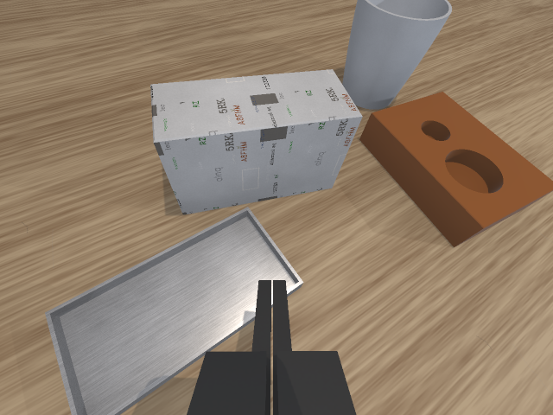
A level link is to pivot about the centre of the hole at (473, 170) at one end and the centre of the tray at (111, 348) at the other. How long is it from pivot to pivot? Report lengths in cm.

approximately 20.4 centimetres

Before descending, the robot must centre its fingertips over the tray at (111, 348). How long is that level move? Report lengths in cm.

approximately 4.6 centimetres

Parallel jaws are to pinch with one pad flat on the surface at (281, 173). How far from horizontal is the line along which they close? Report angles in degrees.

approximately 0°

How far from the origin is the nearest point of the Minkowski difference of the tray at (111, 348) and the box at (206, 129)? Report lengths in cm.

approximately 0.8 centimetres

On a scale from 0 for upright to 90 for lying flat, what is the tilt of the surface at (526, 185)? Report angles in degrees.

approximately 90°

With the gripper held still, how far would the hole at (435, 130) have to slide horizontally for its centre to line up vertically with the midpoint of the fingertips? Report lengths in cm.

approximately 17.9 centimetres

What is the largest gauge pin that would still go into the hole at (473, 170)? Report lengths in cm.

approximately 3.9 centimetres

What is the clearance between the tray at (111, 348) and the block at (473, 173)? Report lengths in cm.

approximately 10.9 centimetres

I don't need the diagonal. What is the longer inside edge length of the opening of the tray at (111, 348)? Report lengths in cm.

approximately 11.5 centimetres

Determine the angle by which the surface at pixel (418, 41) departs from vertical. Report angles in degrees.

approximately 5°

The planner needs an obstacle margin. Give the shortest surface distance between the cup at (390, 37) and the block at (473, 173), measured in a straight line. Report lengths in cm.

approximately 2.2 centimetres

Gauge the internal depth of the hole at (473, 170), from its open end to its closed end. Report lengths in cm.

approximately 1.4 centimetres

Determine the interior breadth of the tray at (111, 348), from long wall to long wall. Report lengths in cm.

approximately 5.6 centimetres

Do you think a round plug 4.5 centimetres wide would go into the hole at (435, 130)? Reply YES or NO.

NO

